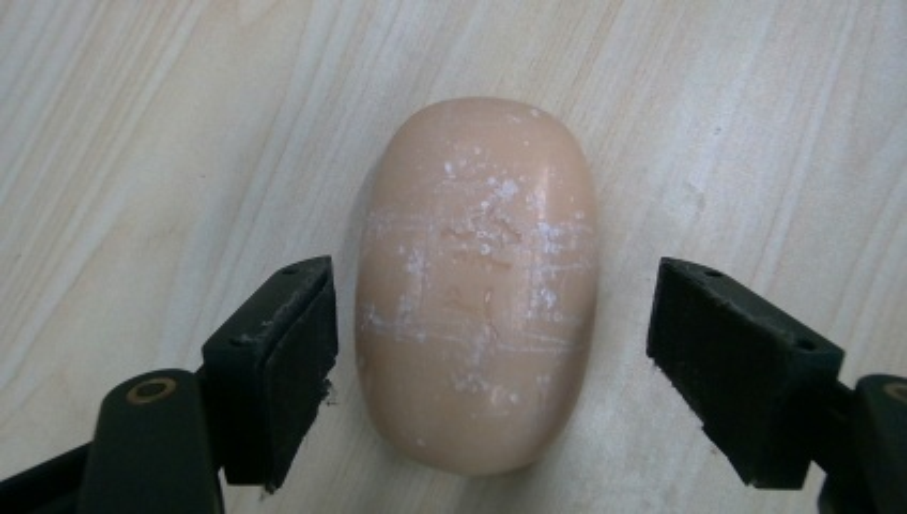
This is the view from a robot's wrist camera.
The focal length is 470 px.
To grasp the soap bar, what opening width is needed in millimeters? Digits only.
57

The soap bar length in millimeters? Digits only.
92

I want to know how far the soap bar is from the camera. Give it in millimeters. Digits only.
105

